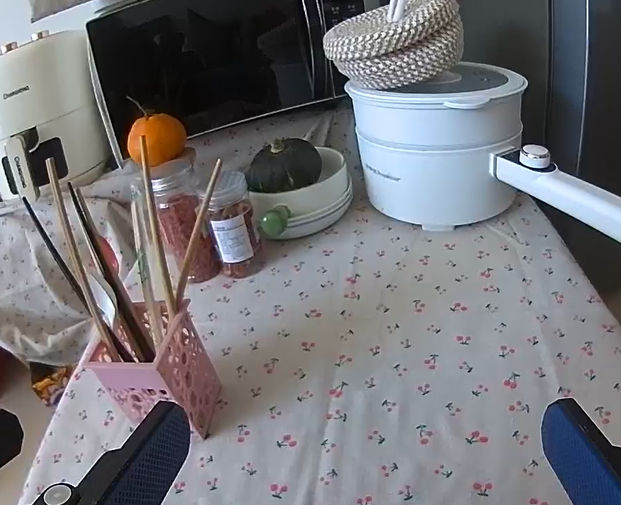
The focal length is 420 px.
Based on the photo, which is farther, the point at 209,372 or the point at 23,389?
the point at 23,389

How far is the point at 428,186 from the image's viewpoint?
0.484 meters

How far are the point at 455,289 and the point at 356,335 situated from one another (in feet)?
0.390

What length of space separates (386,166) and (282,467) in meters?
0.358

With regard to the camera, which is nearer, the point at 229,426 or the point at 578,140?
the point at 229,426

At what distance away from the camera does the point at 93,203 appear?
25.66 inches

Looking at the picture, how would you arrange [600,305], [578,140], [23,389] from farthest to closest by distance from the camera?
[23,389] > [578,140] > [600,305]

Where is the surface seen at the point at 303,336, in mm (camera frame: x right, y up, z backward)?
(-8, -83, -418)

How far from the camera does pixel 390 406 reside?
327mm

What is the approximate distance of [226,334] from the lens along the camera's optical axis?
0.439m

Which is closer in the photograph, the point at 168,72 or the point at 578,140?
the point at 578,140

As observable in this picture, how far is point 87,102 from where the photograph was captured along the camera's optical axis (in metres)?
0.661

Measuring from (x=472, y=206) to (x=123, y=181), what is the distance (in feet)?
1.822

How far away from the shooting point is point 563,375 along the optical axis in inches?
12.06

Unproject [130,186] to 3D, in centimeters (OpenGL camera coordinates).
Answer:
(-31.1, 11.5, -67.9)

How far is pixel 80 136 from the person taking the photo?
0.659 metres

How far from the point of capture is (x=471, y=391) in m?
0.321

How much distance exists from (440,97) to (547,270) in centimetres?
22.7

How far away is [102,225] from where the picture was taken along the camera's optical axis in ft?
2.159

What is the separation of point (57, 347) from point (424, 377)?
27.15 inches

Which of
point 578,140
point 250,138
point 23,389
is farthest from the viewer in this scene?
point 23,389

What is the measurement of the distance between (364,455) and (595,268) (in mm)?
634

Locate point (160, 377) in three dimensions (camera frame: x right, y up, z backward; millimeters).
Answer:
(-111, -88, -285)
